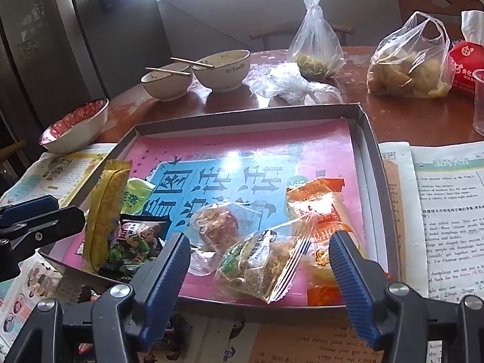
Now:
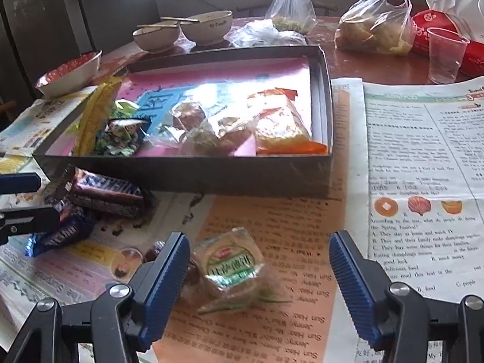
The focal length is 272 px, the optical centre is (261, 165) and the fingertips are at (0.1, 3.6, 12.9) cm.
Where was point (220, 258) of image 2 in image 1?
out of view
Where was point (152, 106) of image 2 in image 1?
[170, 187]
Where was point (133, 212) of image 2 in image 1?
[165, 344]
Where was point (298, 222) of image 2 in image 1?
[353, 358]
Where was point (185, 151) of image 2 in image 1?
[221, 290]
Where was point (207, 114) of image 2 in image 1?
[239, 222]
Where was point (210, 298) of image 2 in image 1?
out of view
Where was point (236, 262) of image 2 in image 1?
out of view
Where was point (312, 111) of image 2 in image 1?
[361, 203]
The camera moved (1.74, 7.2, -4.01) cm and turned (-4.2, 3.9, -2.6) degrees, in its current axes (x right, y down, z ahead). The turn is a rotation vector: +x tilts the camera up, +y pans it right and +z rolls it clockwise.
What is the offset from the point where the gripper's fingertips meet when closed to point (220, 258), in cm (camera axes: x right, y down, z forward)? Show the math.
Same point in image 1: out of view, so can't triangulate
Depth by eye ≈ 14.2 cm
Right of the camera ≈ -2.3 cm
Down from the camera ≈ 5.1 cm
From the fingertips = (right, down, depth) − fingertips = (-2.3, 5.1, 14.2) − (0.1, 3.6, 12.9) = (-2.4, 1.5, 1.3) cm
Between the fingers? maybe
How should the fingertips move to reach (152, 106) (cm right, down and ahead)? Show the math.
Same point in image 1: (170, 187)
Lens distortion: too large to triangulate
Depth by eye ≈ 31.3 cm
Right of the camera ≈ -13.5 cm
Down from the camera ≈ -7.4 cm
From the fingertips = (right, down, depth) − fingertips = (-13.5, -7.4, 31.3) − (0.1, 3.6, 12.9) = (-13.6, -11.0, 18.4) cm
Between the fingers? no
